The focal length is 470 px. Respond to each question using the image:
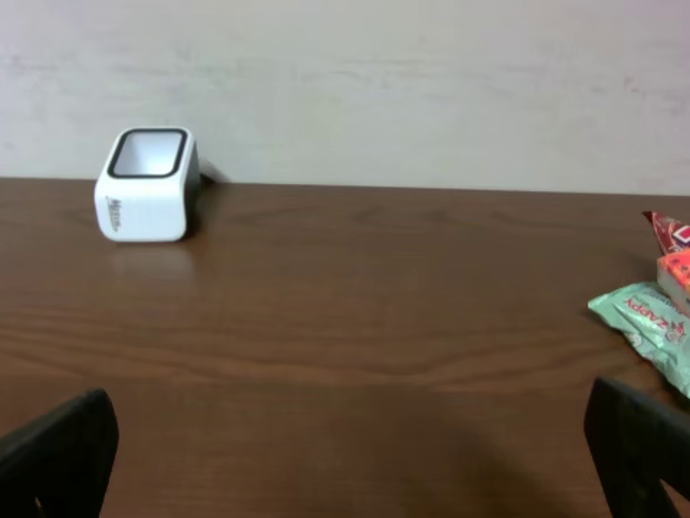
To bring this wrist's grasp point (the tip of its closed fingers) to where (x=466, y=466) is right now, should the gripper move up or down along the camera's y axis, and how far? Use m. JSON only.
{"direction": "down", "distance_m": 0.085}

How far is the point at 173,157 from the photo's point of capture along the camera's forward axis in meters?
0.467

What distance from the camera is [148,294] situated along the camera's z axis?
0.402 metres

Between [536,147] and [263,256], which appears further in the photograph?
[536,147]

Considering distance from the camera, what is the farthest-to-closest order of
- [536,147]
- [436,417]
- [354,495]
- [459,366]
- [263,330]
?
1. [536,147]
2. [263,330]
3. [459,366]
4. [436,417]
5. [354,495]

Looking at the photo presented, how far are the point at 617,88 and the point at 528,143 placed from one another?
0.376 ft

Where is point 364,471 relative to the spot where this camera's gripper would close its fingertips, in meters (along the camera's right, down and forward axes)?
(0.012, 0.086, 0.171)

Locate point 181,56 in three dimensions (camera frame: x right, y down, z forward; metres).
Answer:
(-0.183, -0.227, 0.519)

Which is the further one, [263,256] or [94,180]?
[94,180]

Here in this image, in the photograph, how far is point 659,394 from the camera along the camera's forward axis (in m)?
0.319

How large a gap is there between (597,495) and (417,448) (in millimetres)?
100

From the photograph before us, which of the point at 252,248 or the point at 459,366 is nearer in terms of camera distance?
the point at 459,366

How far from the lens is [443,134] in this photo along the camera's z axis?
57.3 centimetres

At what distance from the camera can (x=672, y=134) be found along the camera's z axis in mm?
576

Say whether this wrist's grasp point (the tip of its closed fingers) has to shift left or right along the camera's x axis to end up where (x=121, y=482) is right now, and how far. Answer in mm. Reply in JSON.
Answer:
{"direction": "left", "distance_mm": 123}

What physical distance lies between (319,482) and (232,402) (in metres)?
0.081

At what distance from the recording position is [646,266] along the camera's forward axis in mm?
464

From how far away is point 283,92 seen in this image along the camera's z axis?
54.2 cm

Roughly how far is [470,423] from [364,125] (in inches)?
15.12

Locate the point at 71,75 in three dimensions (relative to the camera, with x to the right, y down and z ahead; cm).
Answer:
(-31.6, -21.2, 53.1)

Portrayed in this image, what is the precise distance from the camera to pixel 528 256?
0.474 meters

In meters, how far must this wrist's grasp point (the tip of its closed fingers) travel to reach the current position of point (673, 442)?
0.057

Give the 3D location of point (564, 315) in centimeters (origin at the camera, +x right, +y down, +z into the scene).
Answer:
(18.4, 4.8, 39.1)

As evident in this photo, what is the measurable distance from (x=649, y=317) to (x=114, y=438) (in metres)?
0.372

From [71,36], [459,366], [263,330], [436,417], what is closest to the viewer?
[436,417]

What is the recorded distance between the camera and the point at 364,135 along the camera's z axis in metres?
0.573

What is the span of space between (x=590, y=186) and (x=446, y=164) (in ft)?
0.640
